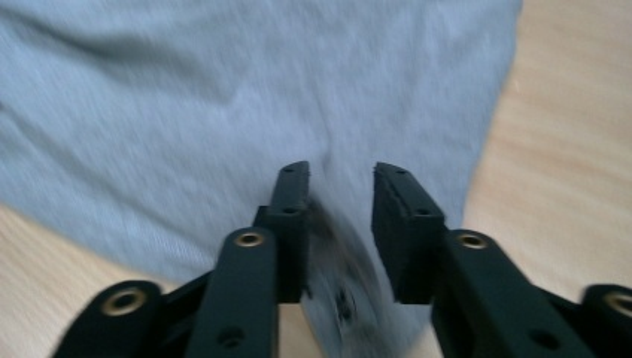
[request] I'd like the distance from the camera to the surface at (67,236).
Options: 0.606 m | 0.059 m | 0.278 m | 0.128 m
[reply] 0.128 m
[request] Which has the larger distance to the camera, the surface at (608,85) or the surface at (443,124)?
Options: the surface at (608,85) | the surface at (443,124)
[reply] the surface at (608,85)
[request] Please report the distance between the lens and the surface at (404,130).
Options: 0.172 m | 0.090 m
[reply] 0.172 m
